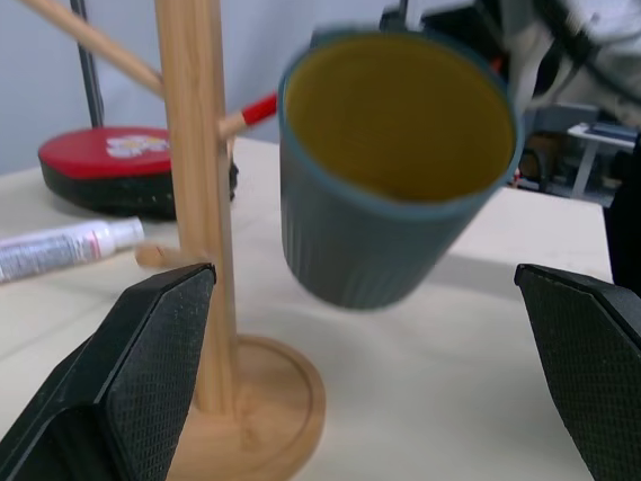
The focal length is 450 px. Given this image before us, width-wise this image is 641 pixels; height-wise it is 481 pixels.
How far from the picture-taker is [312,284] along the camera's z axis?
0.739ft

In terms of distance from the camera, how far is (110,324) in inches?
2.68

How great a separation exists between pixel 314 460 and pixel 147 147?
42.3 cm

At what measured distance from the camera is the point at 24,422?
55 mm

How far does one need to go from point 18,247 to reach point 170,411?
39.0 cm

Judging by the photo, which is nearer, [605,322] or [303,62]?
[605,322]

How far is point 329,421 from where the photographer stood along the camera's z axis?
0.271 m

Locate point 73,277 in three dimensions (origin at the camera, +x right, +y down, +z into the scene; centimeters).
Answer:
(-22.6, 3.4, 40.6)

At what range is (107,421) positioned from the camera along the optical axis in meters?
0.058

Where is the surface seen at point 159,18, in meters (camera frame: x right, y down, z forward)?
(-0.062, -0.085, 0.171)

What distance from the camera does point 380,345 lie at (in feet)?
1.092

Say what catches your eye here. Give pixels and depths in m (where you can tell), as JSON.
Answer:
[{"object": "post", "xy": [190, 169], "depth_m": 0.195}, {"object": "white tube", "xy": [51, 251], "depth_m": 0.396}, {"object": "mug", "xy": [393, 169]}]

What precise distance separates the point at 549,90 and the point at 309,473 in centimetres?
25.0

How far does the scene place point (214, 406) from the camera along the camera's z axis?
0.831 ft

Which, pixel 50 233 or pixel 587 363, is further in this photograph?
pixel 50 233

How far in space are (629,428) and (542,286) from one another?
0.032 metres

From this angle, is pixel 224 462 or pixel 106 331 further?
pixel 224 462

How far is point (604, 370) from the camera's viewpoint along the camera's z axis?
0.070m
